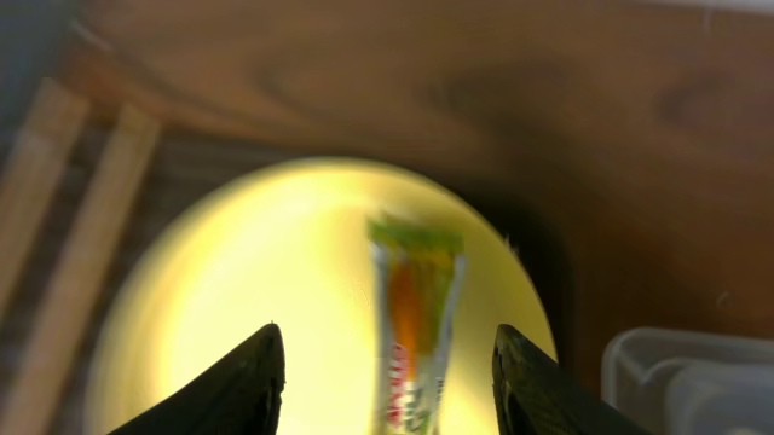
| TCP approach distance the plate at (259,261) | 0.09 m. |
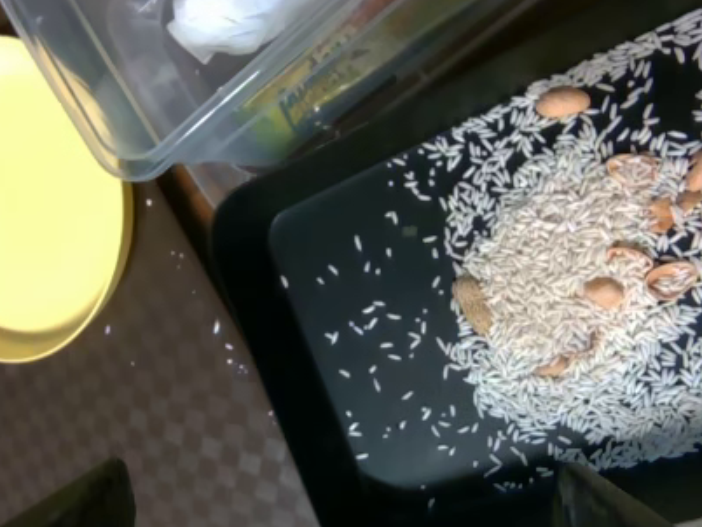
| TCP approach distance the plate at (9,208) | 0.26 m. |
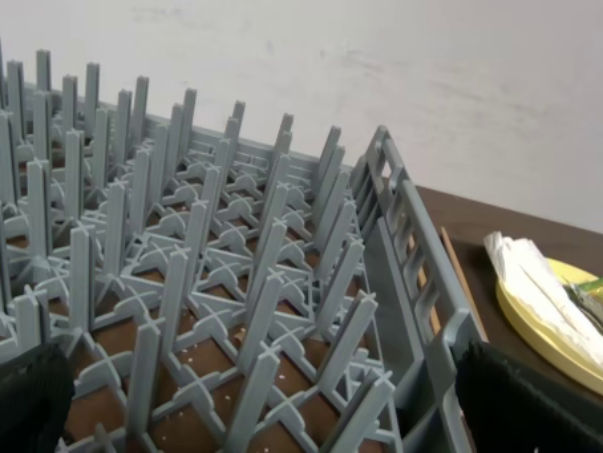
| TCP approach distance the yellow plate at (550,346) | 0.20 m. |
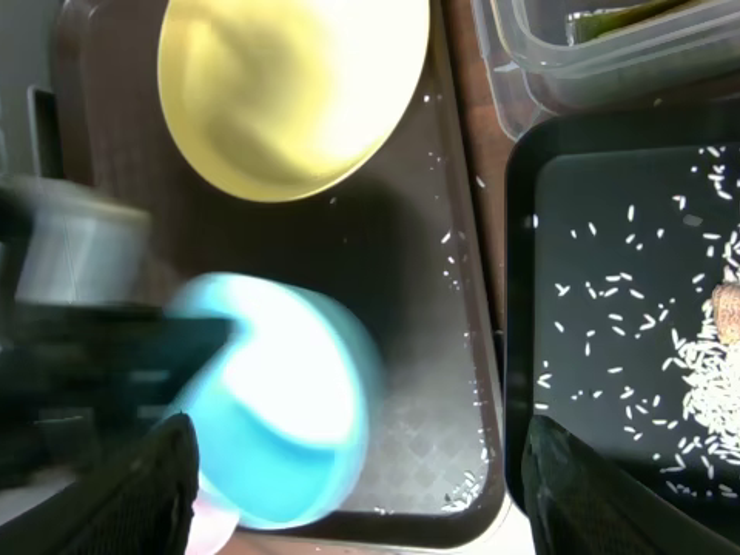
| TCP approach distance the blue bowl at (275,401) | 0.15 m. |
